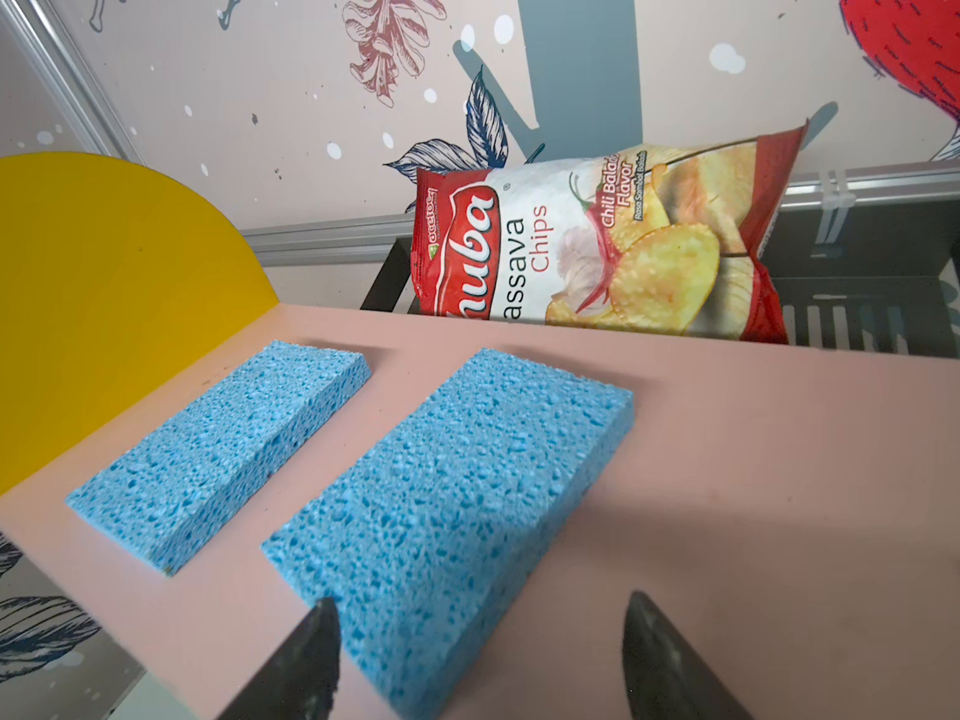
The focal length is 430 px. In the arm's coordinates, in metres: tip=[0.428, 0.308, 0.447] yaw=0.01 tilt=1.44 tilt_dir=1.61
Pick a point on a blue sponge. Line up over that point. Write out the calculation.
Blue sponge: at (180, 484)
Going straight down, the gripper lands at: (500, 678)
Error right in the image ~ -0.131 m
Error up in the image ~ 0.074 m
Image right, in the arm's axes = (cos(yaw), sin(yaw)) = (cos(0.01), sin(0.01)) = (1.000, 0.010)
Image up, in the arm's axes = (-sin(yaw), cos(yaw)) = (-0.010, 1.000)
Move = error right * image right + error up * image up = -0.131 * (1.000, 0.010) + 0.074 * (-0.010, 1.000) = (-0.132, 0.073) m
Goal = tip + move = (0.428, 0.308) + (-0.132, 0.073) = (0.296, 0.381) m
Length of the move = sqrt((-0.132)**2 + 0.073**2) = 0.151 m
Lined up already (within 0.02 m)? 0.151 >= 0.02, so no
